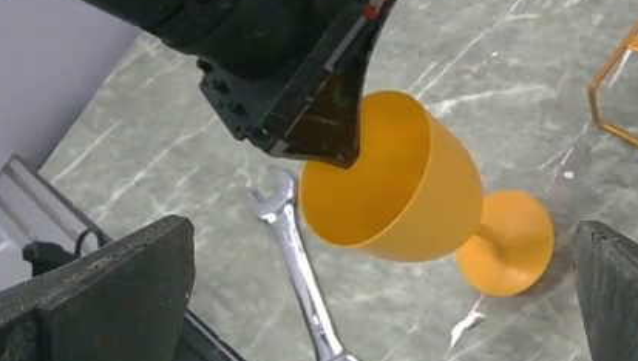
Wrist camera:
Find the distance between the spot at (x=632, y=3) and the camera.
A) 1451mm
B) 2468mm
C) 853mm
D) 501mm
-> D
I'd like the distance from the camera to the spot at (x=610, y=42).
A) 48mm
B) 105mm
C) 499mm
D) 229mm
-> C
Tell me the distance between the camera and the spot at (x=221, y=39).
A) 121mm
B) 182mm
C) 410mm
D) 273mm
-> D
